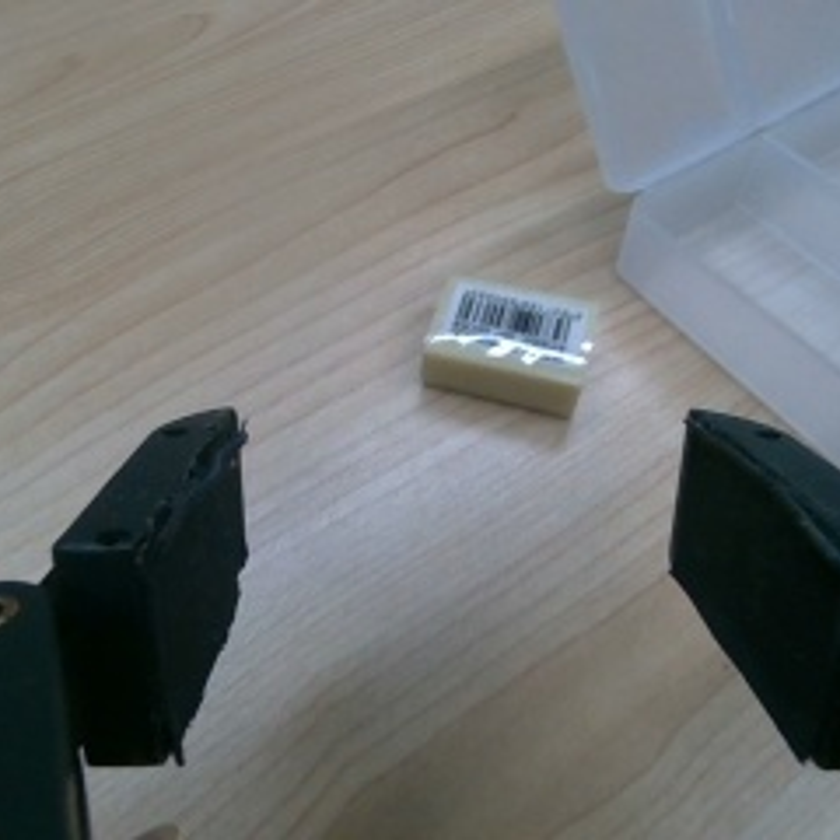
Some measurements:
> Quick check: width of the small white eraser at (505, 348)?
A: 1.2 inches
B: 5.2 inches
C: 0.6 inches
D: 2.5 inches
A
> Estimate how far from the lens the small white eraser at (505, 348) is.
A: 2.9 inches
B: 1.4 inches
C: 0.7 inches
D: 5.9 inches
D
